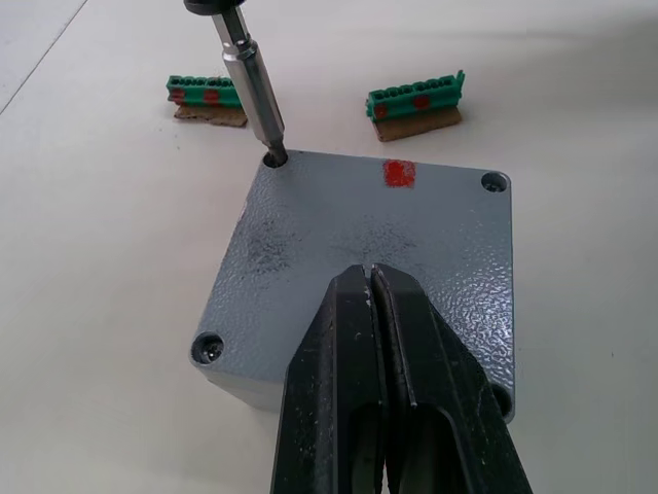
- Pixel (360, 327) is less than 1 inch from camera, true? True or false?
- false
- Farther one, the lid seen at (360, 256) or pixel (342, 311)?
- The lid seen at (360, 256), I'd say.
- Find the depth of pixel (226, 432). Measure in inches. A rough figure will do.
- 5 inches, roughly.
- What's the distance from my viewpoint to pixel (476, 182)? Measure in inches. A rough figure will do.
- The depth is 4 inches.
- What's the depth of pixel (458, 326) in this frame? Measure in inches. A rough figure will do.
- 3 inches.
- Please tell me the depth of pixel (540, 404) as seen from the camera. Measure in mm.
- About 108 millimeters from the camera.
